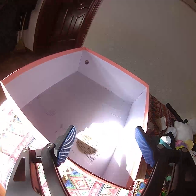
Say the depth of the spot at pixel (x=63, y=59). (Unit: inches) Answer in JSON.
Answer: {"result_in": 10.1}
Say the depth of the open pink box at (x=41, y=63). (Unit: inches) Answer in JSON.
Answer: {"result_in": 7.4}
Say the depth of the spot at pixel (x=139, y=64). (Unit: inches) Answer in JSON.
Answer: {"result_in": 19.5}
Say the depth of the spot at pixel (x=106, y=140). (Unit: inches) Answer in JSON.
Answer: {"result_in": 9.4}
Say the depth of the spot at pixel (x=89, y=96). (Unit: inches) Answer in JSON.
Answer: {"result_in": 12.5}
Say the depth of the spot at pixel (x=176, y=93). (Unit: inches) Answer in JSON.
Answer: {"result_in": 17.1}
